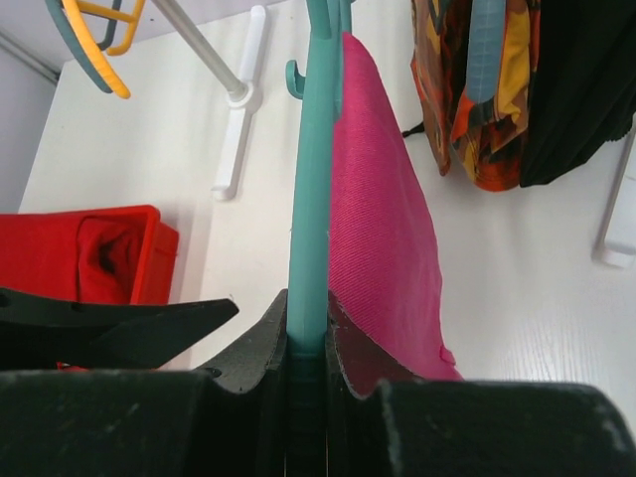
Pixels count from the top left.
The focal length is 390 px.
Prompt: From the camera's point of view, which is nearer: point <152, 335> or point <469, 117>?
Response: point <152, 335>

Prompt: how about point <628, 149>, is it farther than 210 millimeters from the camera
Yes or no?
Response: yes

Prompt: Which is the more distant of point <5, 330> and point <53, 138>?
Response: point <53, 138>

